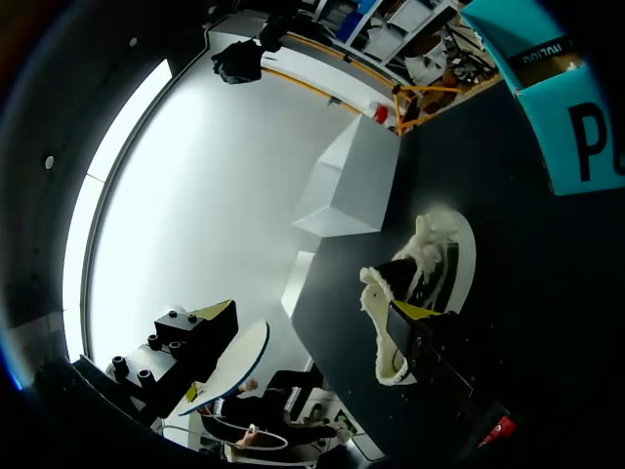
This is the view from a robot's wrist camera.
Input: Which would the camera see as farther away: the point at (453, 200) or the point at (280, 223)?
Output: The more distant is the point at (280, 223).
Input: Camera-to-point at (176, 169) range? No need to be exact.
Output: About 1.3 metres.
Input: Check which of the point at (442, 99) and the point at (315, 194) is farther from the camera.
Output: My answer is the point at (442, 99).
